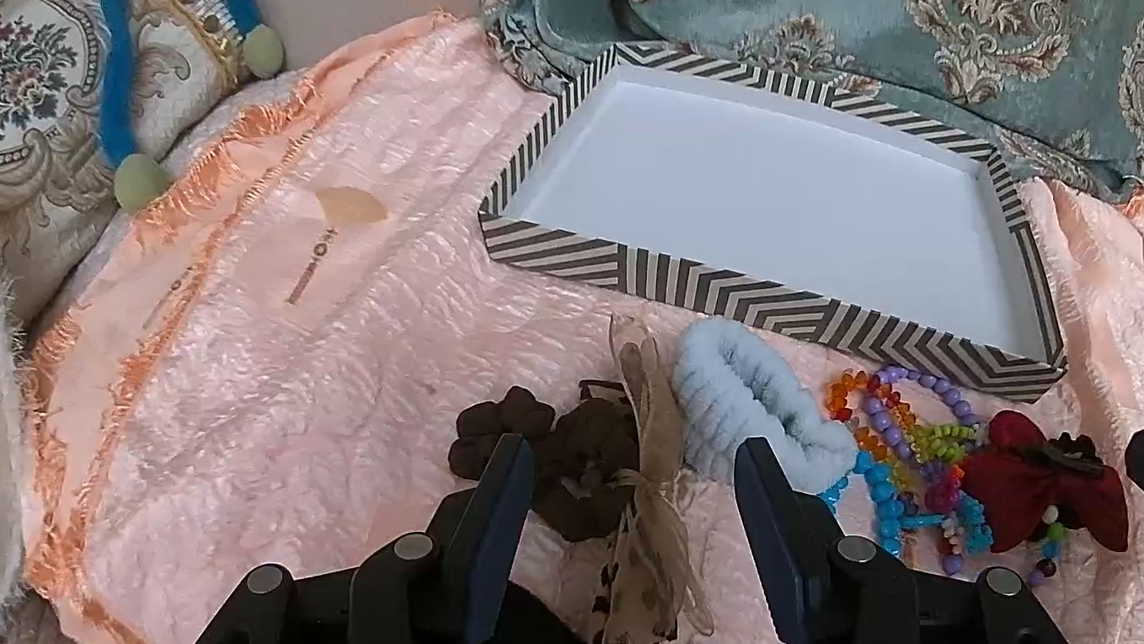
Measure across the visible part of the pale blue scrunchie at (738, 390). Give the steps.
Physical size ≈ 5.5 cm
Edges: (693, 468), (795, 375)
Apparent size = √((795 − 693)² + (468 − 375)²) = 138 px
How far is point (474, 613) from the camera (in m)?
0.07
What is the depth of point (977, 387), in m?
0.24
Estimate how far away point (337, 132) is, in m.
0.35
